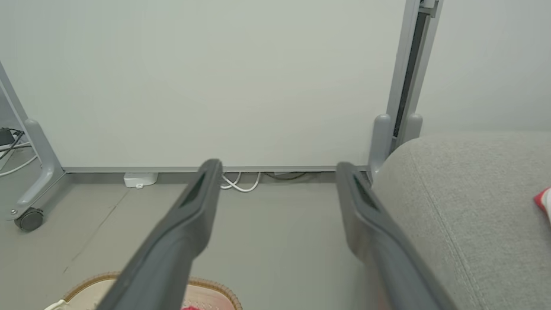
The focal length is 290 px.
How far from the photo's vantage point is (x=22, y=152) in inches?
44.05

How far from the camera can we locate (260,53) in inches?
26.07

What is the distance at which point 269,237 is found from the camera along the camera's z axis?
729 millimetres

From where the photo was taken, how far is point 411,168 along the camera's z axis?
1.318 feet

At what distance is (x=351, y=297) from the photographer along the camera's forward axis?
59.0 cm

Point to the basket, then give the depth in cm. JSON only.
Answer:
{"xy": [76, 305], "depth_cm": 44.9}

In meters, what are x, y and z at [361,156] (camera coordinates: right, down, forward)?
(0.241, 0.003, 0.812)

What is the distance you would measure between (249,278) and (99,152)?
0.572 meters

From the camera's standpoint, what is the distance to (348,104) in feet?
2.370

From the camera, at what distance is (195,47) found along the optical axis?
2.171 ft

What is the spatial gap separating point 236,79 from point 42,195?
2.310 ft

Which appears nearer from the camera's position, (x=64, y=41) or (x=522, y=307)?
(x=522, y=307)

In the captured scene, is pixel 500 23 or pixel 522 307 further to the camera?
pixel 500 23

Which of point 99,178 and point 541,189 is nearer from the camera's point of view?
point 541,189

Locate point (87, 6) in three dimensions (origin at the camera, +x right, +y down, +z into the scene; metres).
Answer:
(-0.410, -0.324, 0.620)

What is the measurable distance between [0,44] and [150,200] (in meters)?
0.530

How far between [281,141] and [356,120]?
0.206m

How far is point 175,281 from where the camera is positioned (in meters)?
0.070
